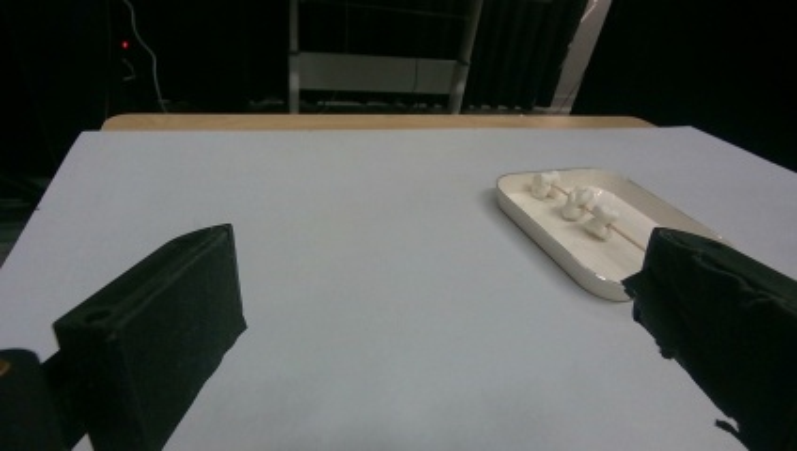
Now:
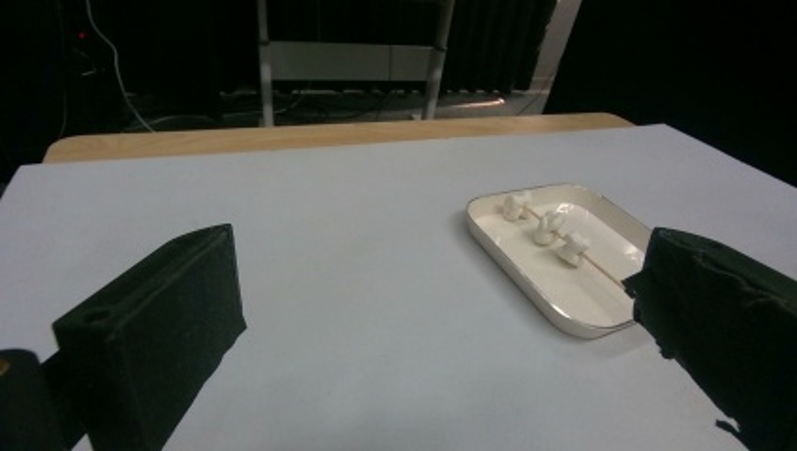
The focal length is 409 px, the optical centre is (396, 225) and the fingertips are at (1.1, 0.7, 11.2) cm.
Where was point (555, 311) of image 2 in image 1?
[589, 274]
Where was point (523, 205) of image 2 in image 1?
[551, 183]
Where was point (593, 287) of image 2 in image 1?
[621, 258]
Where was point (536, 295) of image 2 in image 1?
[569, 262]
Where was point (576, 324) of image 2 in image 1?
[610, 285]
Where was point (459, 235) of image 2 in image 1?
[489, 210]
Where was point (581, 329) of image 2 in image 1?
[615, 290]
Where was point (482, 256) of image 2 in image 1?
[513, 229]
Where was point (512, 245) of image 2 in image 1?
[542, 219]
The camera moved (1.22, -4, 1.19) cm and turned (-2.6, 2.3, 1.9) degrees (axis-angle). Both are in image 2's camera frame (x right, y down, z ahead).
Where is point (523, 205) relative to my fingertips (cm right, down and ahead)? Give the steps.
In image 1: (551, 183)
Lens distortion: small
Corrected for the turn = (551, 183) rotated by (2.6, -2.3, -1.9) degrees = (532, 160)
Shift in y = 160 - 205 = -45 px
Pixels from centre = 160 - 225 = -65 px
Depth = (focal length * move down - pixels from centre * move ahead) / shift = (409 * (-4) - (-65) * 1.19) / (-45) = (-1636 - (-77.35)) / (-45) = -1558.65 / (-45) = 34.6 cm
Right of the camera = (x - centre x) * depth / focal length = (523 - 396) * 34.6 / 409 = 10.7 cm
Down from the camera = (y - centre y) * depth / focal length = (205 - 225) * 34.6 / 409 = -1.7 cm
From the fingertips = (right, down, depth) - fingertips = (10.7, -1.7, 34.6) - (1.1, 0.7, 11.2) = (9.6, -2.4, 23.4) cm
If I closed now, would that point be between the fingertips? no
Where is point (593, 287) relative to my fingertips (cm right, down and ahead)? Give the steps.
In image 1: (621, 258)
Lens distortion: small
Corrected for the turn = (621, 258) rotated by (2.6, -2.3, -1.9) degrees = (600, 232)
Shift in y = 232 - 287 = -55 px
Pixels from centre = 232 - 225 = 7 px
Depth = (focal length * move down - pixels from centre * move ahead) / shift = (409 * (-4) - 7 * 1.19) / (-55) = (-1636 - 8.33) / (-55) = -1644.33 / (-55) = 29.9 cm
Right of the camera ≈ 14.6 cm
Down from the camera ≈ 4.6 cm
From the fingertips = (right, down, depth) - fingertips = (14.6, 4.6, 29.9) - (1.1, 0.7, 11.2) = (13.5, 3.9, 18.7) cm
If I closed now, would that point be between the fingertips? no
